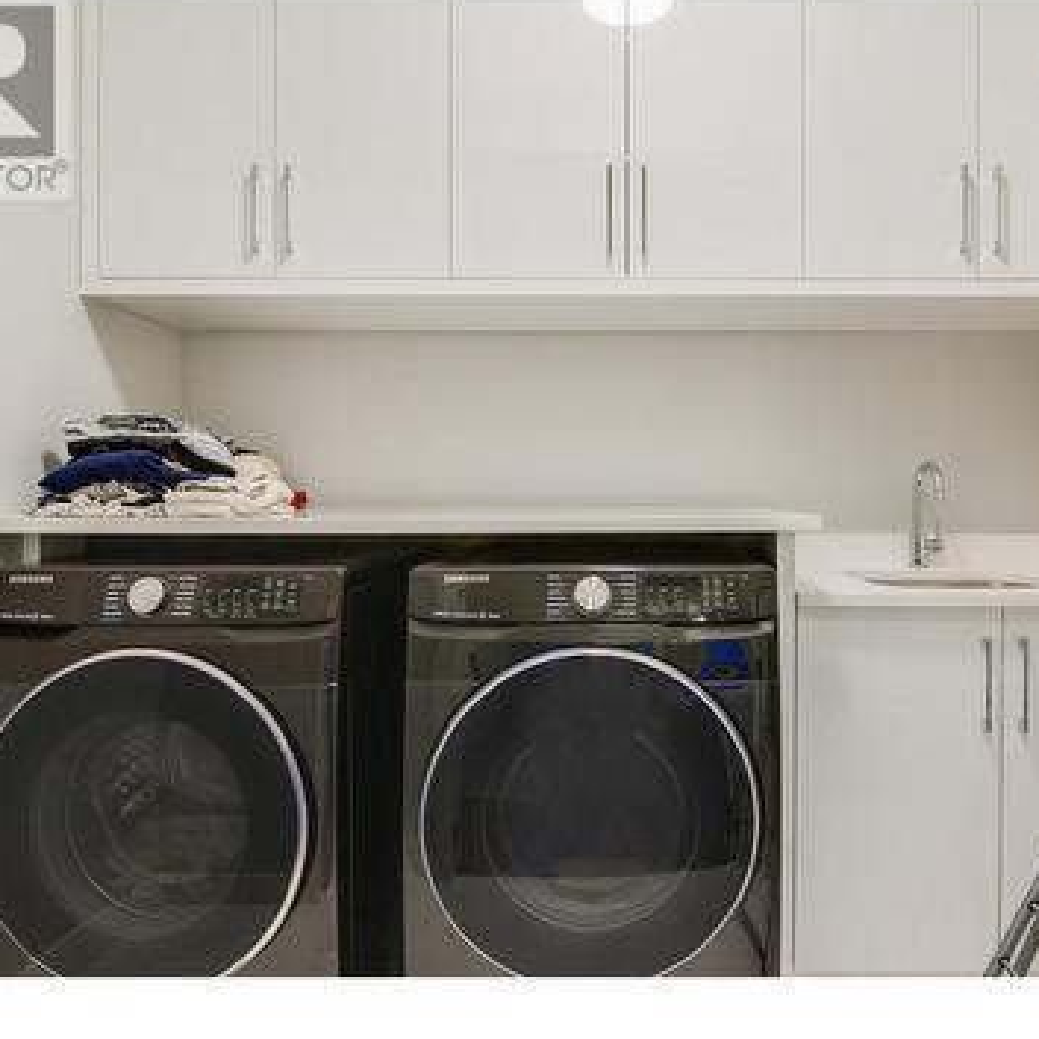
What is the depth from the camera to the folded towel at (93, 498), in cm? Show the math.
Edges: (38, 500), (164, 500)
Actual size across the line of sight ≈ 23.6 cm
Size in pixels = 164 - 38 = 126 px
Focal length ≈ 900 px
Distance from the camera = focal length * actual size / size in pixels = 900 * 23.6 / 126 = 168.6 cm
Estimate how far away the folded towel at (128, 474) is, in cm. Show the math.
Edges: (39, 482), (198, 472)
Actual size across the line of sight ≈ 30.0 cm
Size in pixels = sqrt((198 - 39)^2 + (482 - 472)^2) = 159 px
Distance from the camera = focal length * actual size / size in pixels = 900 * 30.0 / 159 = 169.8 cm
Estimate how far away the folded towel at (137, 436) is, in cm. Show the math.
Edges: (60, 430), (233, 449)
Actual size across the line of sight ≈ 34.1 cm
Size in pixels = sqrt((233 - 60)^2 + (449 - 430)^2) = 174 px
Distance from the camera = focal length * actual size / size in pixels = 900 * 34.1 / 174 = 176.4 cm
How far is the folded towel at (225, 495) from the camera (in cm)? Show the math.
Edges: (163, 498), (306, 498)
Actual size across the line of sight ≈ 27.3 cm
Size in pixels = 306 - 163 = 143 px
Distance from the camera = focal length * actual size / size in pixels = 900 * 27.3 / 143 = 171.8 cm
